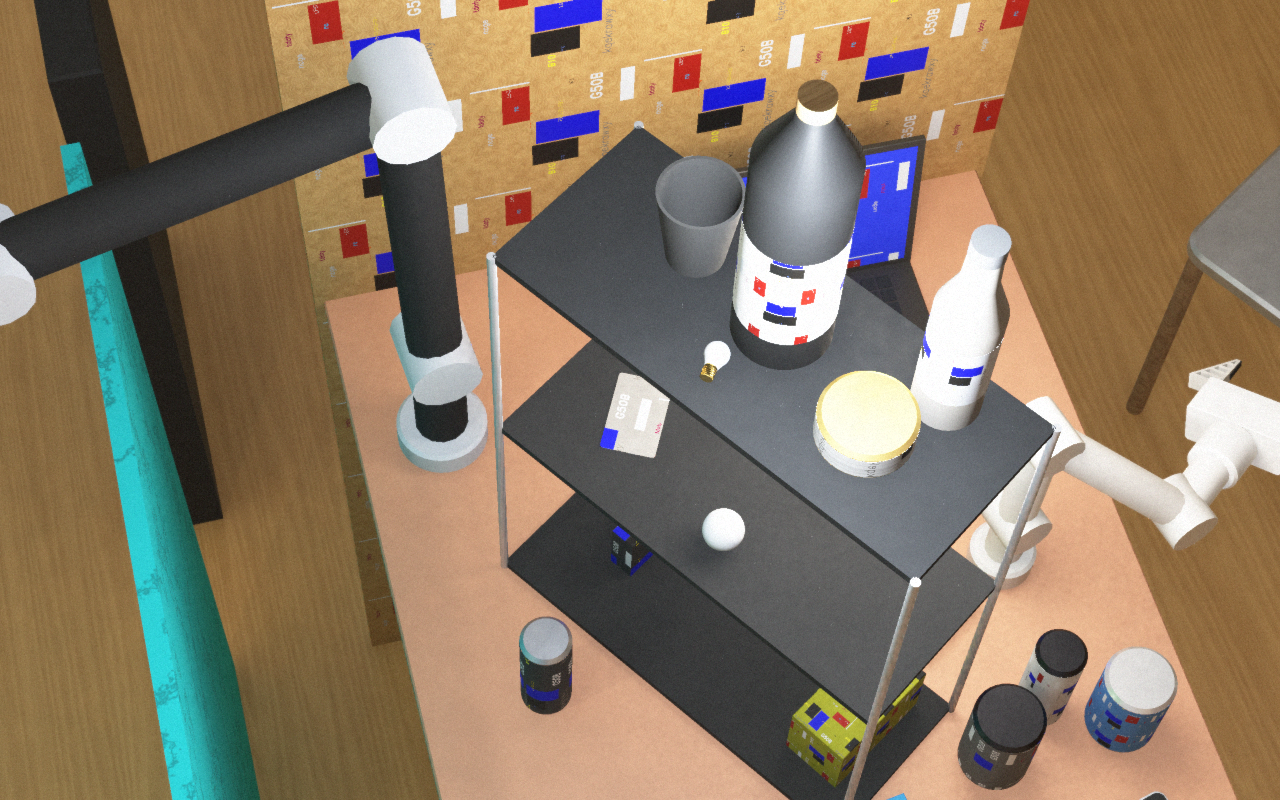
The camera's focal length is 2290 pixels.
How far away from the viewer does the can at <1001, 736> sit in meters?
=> Approximately 2.27 m
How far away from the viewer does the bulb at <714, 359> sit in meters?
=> Approximately 1.89 m
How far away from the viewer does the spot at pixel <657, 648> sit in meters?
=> Approximately 2.41 m
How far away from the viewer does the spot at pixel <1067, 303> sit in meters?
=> Approximately 3.80 m
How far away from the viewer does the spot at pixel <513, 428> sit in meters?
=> Approximately 2.21 m
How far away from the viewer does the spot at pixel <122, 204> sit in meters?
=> Approximately 1.97 m
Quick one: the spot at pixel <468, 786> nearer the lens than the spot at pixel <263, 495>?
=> Yes
